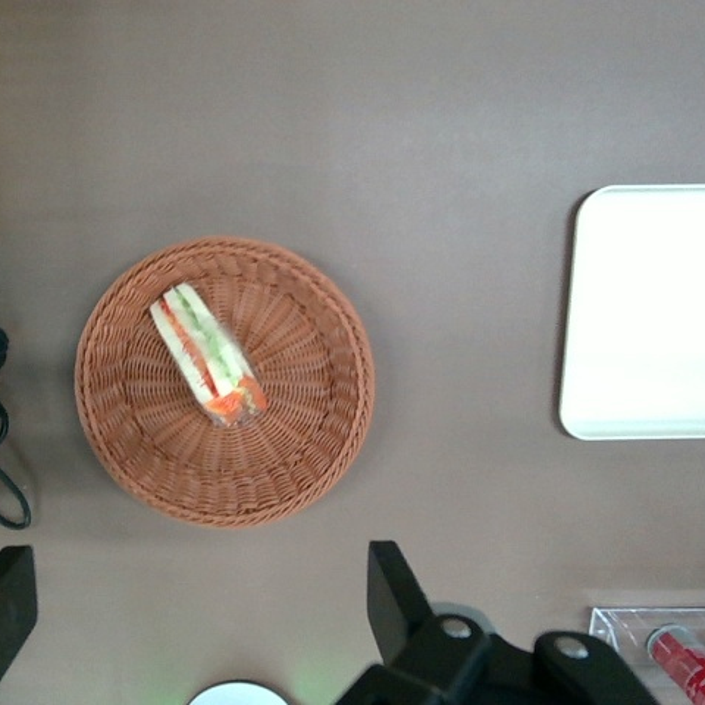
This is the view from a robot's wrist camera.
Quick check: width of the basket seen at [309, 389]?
29.4 cm, roughly.
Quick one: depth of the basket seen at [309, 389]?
About 60.1 cm from the camera.
